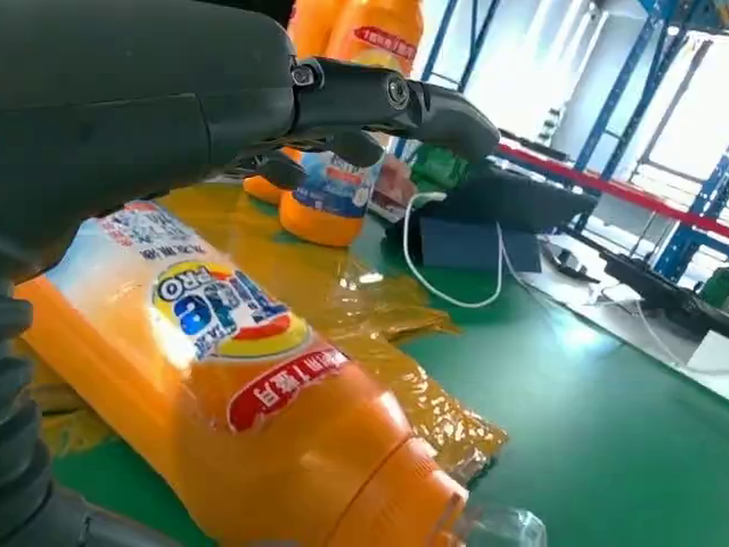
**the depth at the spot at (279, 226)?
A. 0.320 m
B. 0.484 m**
B. 0.484 m

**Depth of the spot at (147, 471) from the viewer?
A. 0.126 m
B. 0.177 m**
B. 0.177 m

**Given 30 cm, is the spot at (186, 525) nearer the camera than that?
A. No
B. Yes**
B. Yes

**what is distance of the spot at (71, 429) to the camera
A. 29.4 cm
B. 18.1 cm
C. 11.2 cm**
B. 18.1 cm

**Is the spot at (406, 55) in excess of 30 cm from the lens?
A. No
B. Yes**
B. Yes

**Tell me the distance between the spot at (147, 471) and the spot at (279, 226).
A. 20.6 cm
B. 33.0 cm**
B. 33.0 cm

